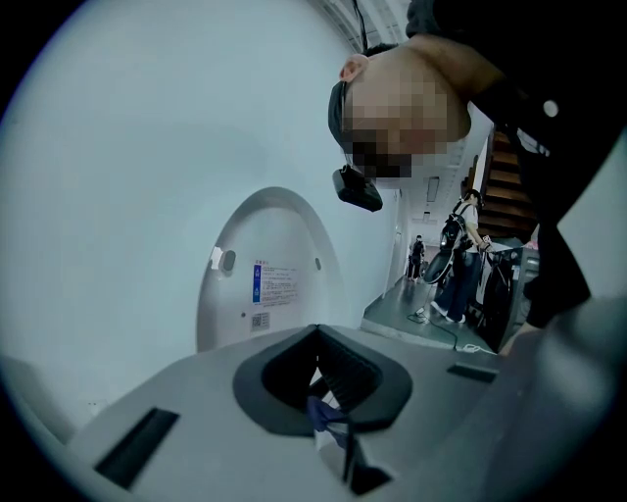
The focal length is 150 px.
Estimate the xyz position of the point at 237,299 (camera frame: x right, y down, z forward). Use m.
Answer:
(-0.142, 0.091, 0.255)

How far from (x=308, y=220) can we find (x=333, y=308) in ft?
0.94

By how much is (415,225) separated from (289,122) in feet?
19.15

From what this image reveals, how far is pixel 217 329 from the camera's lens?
21.5 cm

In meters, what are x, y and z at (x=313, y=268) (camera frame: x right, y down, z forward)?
(0.000, 0.050, 0.434)

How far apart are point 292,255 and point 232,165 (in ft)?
0.82

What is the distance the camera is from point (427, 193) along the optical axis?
275.2 cm

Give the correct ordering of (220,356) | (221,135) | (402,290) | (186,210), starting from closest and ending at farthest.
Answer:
(220,356) → (186,210) → (221,135) → (402,290)

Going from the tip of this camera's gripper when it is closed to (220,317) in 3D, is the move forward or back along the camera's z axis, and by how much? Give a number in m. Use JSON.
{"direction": "forward", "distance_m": 0.115}

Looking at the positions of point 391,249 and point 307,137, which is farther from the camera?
point 391,249

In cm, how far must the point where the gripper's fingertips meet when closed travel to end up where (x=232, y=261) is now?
21.2

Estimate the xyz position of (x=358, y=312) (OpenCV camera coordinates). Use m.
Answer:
(0.364, 0.492, 1.118)

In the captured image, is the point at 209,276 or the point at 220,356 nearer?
the point at 220,356

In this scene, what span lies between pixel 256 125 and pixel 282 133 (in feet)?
0.29

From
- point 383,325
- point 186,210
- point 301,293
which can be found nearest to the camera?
point 186,210

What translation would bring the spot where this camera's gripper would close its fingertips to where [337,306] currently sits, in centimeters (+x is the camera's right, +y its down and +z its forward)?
(7.0, 12.2, 34.1)

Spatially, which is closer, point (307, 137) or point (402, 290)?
point (307, 137)

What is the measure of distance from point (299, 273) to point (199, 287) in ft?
0.84

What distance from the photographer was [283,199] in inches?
13.87

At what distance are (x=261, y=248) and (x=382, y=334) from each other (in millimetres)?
1330

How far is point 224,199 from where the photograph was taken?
254mm

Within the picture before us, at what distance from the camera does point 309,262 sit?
422 millimetres

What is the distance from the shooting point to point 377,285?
1545 mm

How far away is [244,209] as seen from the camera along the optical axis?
264 millimetres

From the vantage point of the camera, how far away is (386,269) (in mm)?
1811

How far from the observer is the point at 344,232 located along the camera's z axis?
725 mm

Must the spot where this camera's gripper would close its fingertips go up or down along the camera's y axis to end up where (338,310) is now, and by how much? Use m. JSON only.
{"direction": "down", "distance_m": 0.134}
